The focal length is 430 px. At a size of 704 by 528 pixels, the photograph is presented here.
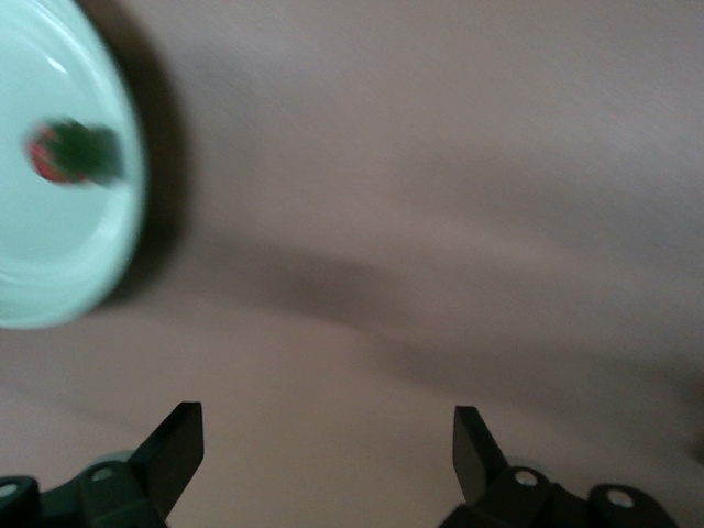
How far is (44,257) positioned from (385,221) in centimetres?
19.6

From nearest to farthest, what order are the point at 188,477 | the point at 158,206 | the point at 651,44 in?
the point at 188,477, the point at 651,44, the point at 158,206

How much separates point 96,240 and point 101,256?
0.011 m

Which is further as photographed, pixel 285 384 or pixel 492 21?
pixel 285 384

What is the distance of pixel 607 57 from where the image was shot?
0.175 m

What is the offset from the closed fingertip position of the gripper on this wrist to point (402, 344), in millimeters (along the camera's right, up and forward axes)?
(36, 21, 70)

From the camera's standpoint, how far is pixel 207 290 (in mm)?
241

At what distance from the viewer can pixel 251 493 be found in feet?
0.946

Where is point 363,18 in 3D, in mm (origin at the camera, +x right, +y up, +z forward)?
(4, 109, 184)

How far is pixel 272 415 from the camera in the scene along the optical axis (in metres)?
0.263

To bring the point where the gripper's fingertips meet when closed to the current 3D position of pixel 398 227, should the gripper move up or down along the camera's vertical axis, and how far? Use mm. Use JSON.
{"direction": "up", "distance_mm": 83}

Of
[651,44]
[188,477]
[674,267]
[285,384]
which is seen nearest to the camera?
[188,477]

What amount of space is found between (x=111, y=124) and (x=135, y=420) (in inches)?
7.44

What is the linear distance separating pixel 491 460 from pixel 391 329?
0.391 ft

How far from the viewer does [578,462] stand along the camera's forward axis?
24.4 cm

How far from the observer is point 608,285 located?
8.17 inches

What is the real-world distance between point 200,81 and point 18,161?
0.376ft

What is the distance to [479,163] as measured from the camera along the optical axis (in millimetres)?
197

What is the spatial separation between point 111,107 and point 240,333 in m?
0.134

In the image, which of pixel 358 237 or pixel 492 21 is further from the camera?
pixel 358 237

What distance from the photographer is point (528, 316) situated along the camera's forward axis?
21.8 cm

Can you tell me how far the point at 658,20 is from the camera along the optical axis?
0.169 meters

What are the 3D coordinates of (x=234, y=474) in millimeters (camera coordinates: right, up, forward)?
(-81, -139, 285)

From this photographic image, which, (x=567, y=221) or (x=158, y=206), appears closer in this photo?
(x=567, y=221)

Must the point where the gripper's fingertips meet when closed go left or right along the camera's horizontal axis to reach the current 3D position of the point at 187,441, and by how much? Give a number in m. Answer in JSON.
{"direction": "left", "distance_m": 0.044}

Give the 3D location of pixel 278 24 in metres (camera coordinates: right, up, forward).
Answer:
(-0.034, 0.109, 0.190)

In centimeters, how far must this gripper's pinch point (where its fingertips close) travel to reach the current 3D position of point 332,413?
9.5
